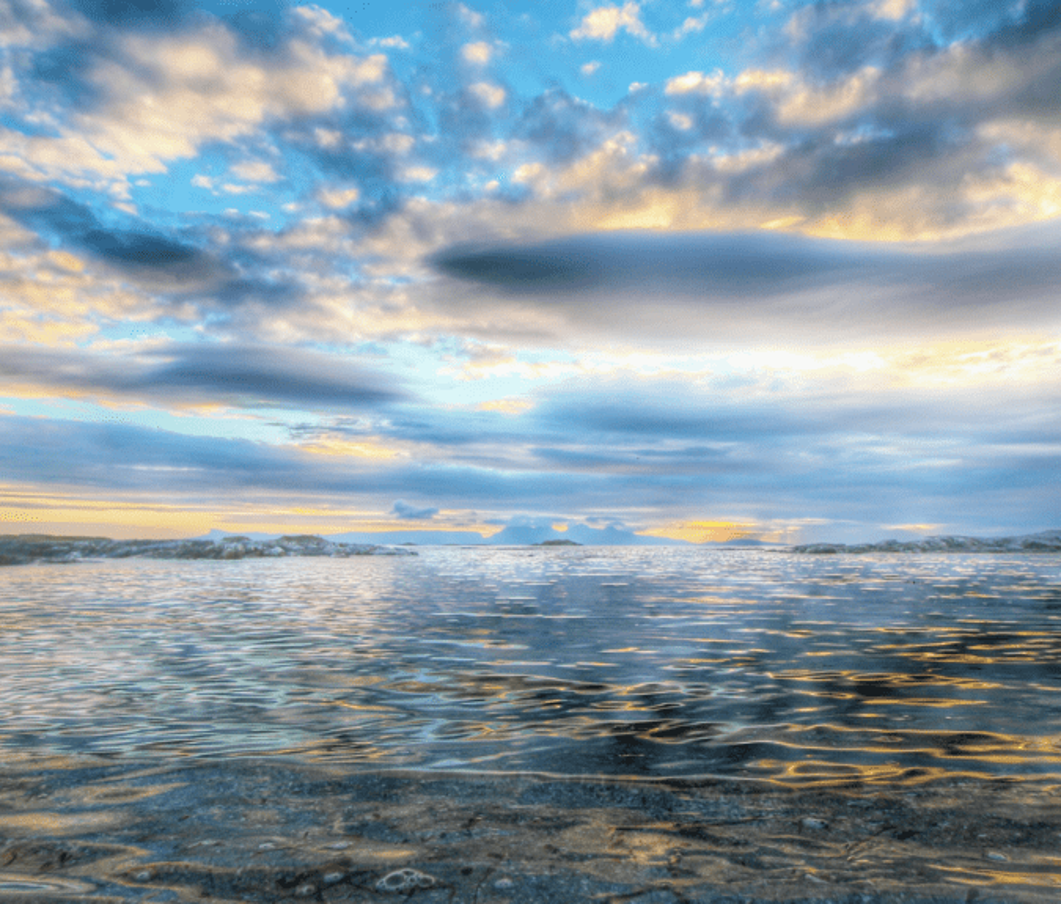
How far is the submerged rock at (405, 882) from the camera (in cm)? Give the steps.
Endpoints: (377, 881), (435, 880)
Real size ≈ 36.5 cm
Apparent size = √((435 - 377)² + (881 - 880)²) = 58 px
Focal length ≈ 600 px
Depth = focal length × real size / apparent size = 600 × 36.5 / 58 = 377.6 cm
